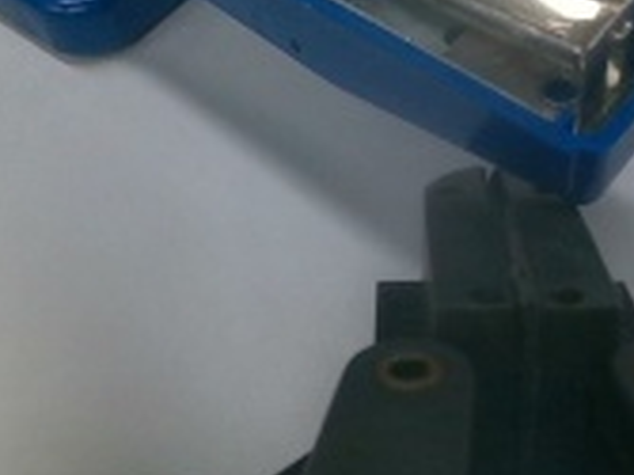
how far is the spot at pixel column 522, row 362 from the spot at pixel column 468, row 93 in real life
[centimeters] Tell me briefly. Roughly 3.0 cm in a straight line.
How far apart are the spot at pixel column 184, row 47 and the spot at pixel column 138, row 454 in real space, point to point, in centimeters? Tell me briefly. Close to 6.6 cm.
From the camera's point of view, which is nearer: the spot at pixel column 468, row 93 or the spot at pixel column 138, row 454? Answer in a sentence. The spot at pixel column 468, row 93 sits closer.
